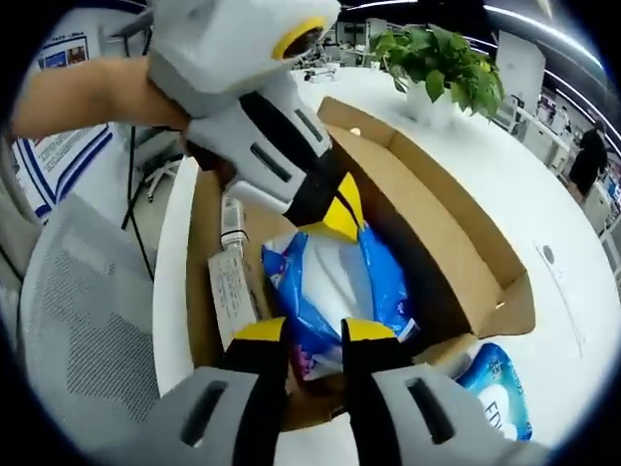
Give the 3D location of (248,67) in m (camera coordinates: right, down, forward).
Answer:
(-0.025, -0.064, 0.060)

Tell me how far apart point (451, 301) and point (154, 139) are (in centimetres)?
222.0

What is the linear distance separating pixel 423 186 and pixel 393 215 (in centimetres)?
15.9

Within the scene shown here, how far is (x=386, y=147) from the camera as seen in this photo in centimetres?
32.7

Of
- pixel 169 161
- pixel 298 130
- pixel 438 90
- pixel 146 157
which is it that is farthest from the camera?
pixel 169 161

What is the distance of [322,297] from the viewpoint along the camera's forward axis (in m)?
0.14

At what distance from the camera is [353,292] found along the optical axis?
0.14 m

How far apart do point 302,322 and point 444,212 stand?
219 mm

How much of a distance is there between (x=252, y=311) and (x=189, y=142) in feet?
0.35

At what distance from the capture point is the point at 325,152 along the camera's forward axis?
126mm

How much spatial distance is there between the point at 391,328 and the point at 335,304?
4.2cm

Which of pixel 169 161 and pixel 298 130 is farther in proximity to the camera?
pixel 169 161

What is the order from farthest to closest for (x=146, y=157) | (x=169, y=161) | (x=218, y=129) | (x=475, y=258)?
(x=169, y=161)
(x=146, y=157)
(x=475, y=258)
(x=218, y=129)

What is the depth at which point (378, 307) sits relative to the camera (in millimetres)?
128

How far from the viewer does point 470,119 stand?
54.0cm

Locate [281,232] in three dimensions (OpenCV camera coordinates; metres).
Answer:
(-0.034, -0.001, 0.245)

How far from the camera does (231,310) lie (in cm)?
12.7

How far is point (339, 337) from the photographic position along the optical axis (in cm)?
12.3

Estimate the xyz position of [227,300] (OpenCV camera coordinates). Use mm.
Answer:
(-57, 46, 131)

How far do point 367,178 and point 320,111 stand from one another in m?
0.15

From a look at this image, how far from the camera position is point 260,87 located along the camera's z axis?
95 mm

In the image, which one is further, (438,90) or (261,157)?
(438,90)

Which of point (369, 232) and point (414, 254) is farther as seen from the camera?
point (369, 232)
